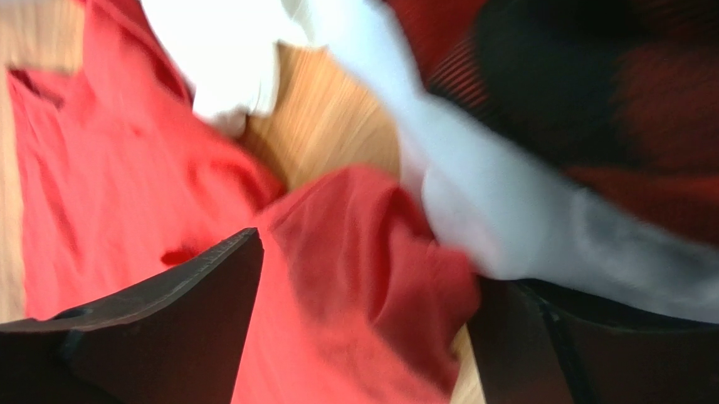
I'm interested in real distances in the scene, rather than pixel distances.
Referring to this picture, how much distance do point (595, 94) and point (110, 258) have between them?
14.47 inches

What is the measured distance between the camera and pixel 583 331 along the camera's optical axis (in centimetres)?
6.4

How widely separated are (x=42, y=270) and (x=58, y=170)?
0.491 feet

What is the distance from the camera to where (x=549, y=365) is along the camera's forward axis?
77 mm

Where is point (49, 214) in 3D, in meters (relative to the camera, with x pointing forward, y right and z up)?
(0.387, -0.298, -0.012)

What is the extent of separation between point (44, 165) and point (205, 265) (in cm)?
36.7

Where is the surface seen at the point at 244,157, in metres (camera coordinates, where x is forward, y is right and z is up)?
(0.187, -0.053, 0.021)

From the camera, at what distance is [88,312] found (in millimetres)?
79

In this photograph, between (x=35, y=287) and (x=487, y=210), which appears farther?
(x=35, y=287)

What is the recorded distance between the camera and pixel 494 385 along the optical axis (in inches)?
4.36

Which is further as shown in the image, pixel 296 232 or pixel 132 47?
pixel 132 47

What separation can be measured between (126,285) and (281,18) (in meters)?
0.269

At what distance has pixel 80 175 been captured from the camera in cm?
33.1

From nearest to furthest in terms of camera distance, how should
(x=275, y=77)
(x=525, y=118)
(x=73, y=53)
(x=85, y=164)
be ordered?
(x=525, y=118), (x=275, y=77), (x=73, y=53), (x=85, y=164)

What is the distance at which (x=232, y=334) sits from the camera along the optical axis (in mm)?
116

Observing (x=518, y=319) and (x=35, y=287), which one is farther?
(x=35, y=287)

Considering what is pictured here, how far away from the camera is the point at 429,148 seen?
97mm

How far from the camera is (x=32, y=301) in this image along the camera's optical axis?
1.561 ft

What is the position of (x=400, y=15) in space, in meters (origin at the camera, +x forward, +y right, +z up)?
(0.081, 0.008, 0.038)

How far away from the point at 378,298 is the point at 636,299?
0.217 feet

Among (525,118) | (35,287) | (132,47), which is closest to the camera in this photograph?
(525,118)

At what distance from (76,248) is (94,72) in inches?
8.96

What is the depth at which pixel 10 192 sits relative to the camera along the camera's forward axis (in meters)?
0.447
